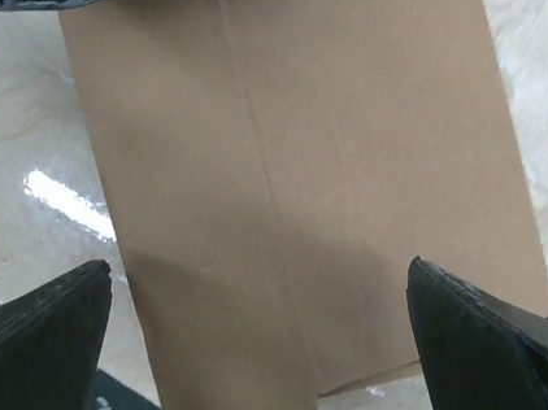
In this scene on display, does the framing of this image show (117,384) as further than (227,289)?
Yes

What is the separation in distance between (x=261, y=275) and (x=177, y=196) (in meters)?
0.037

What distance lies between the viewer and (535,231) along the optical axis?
17.4 cm

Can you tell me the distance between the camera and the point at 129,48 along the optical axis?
0.530 feet

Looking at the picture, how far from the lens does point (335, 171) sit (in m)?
0.168

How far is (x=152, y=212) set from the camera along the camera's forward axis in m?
0.160

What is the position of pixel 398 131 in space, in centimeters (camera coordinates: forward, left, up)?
(17.1, -4.1, 2.4)

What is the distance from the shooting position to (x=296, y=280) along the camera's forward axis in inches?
6.47

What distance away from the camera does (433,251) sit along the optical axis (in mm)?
170

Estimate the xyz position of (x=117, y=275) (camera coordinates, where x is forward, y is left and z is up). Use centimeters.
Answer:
(23.0, 7.1, -3.2)

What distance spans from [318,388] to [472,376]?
7.0 centimetres

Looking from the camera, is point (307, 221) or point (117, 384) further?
point (117, 384)

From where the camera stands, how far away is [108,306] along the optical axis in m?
0.146

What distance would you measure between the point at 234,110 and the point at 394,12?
0.065 metres

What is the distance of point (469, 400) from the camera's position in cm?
10.6

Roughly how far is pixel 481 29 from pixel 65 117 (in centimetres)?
17.4

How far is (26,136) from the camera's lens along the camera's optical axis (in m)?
0.228

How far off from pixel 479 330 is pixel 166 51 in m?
0.122

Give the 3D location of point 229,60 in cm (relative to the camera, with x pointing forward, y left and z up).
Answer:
(16.6, 1.5, 4.7)

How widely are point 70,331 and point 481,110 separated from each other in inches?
5.67

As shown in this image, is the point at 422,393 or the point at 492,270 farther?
the point at 422,393
